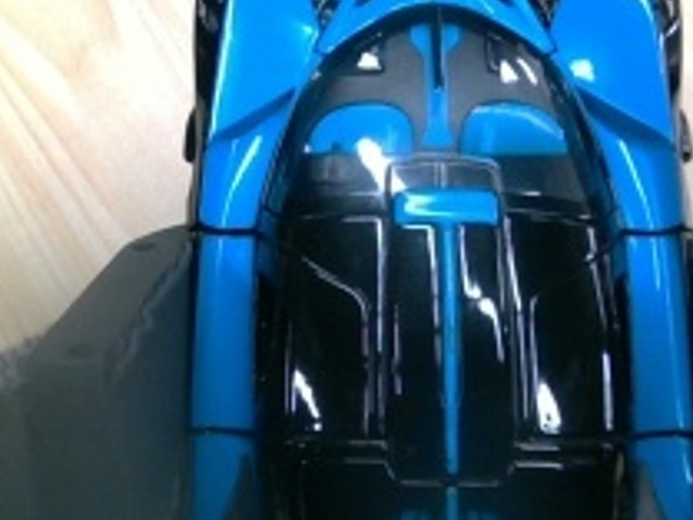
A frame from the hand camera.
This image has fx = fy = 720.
depth of the spot at pixel x=270, y=309
Report lengths in centimeters. Approximately 8 cm
Find the depth of the blue toy car at x=439, y=167. Report lengths in centimeters. Approximately 8 cm
What depth would a depth sensor at the camera report for the spot at pixel x=290, y=67? Report lengths in centimeters. Approximately 9 cm
At what distance from the camera does the spot at pixel x=482, y=140 appear? Report lengths in centimeters. Approximately 8 cm
How far is the spot at pixel x=134, y=289 from where the picture was taken? Report lengths in centimeters. Approximately 8 cm
